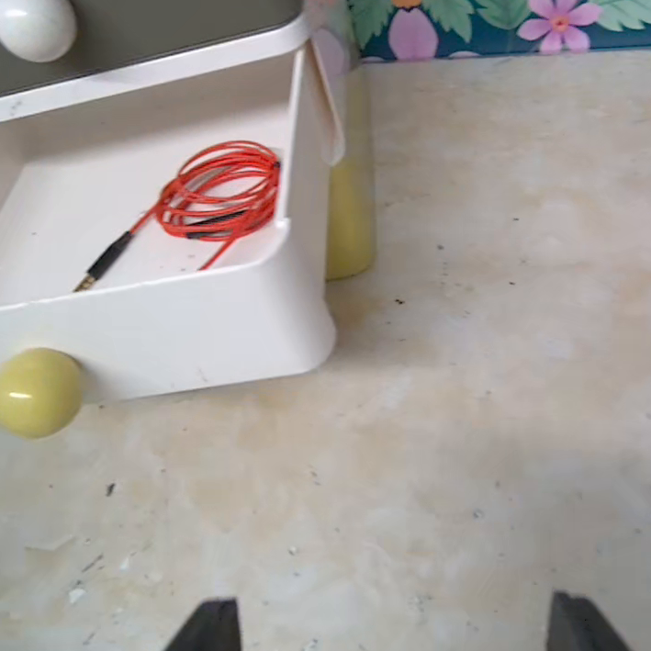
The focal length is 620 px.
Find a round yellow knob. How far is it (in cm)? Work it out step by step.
Pixel: (38, 384)
Edges: (36, 348), (36, 438)
Apparent size = 438 − 348 = 90 px
Real size ≈ 2.8 cm
Depth = focal length × real size ÷ apparent size = 620 × 2.8 ÷ 90 = 19.3 cm
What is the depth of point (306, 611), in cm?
25.1
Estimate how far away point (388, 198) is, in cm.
40.6
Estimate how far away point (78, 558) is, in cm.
28.7
